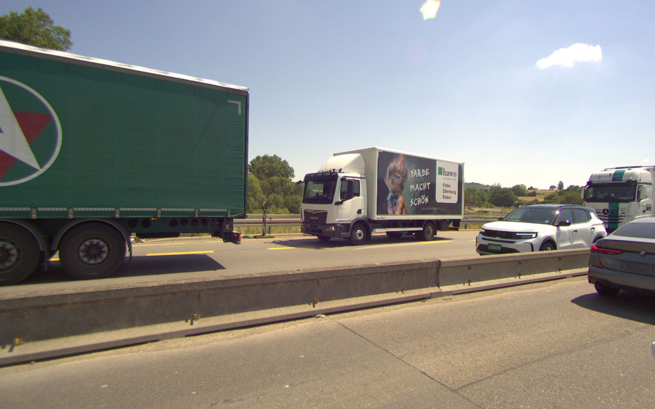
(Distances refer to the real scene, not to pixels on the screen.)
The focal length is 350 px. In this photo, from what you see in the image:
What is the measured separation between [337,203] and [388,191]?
246cm

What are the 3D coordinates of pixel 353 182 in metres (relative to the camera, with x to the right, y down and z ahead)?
(0.93, -0.72, 12.06)

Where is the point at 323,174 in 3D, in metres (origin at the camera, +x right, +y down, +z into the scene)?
(-0.14, -1.06, 12.76)

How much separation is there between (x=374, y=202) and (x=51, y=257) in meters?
9.60

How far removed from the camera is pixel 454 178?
646 inches

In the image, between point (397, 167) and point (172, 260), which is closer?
point (172, 260)

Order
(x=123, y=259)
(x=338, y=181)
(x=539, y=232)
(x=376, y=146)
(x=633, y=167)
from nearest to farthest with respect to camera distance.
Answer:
(x=123, y=259)
(x=539, y=232)
(x=338, y=181)
(x=376, y=146)
(x=633, y=167)

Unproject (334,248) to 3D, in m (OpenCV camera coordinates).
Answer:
(0.25, 1.35, 11.14)

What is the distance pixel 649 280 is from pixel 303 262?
6249 mm

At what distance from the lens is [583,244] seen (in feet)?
16.8

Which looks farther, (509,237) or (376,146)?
(376,146)

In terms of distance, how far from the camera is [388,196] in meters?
13.5

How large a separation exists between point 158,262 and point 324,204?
5949mm

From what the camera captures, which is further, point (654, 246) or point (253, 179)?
point (253, 179)

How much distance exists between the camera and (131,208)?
6782 mm

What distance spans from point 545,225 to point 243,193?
24.8 feet

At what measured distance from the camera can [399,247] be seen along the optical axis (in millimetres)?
11989

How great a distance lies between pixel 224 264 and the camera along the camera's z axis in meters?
8.15

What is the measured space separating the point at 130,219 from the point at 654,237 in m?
8.82

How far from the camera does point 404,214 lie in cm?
1414

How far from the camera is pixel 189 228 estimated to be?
7815mm

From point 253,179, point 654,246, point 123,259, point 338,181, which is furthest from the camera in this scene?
point 338,181

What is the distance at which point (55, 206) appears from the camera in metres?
6.21
